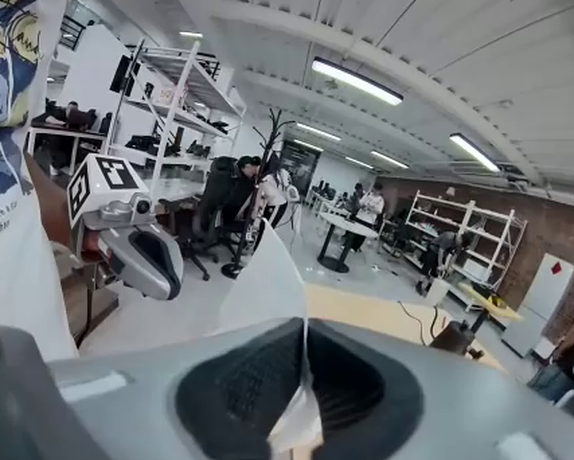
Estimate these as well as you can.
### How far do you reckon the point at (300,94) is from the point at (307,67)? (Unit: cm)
83

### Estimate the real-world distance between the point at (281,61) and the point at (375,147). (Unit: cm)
340

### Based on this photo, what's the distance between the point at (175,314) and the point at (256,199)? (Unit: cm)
127

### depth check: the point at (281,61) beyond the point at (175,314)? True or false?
true

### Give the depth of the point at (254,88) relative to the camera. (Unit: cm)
396

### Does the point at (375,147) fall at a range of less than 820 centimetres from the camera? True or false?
true

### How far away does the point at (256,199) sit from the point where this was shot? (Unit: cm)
207

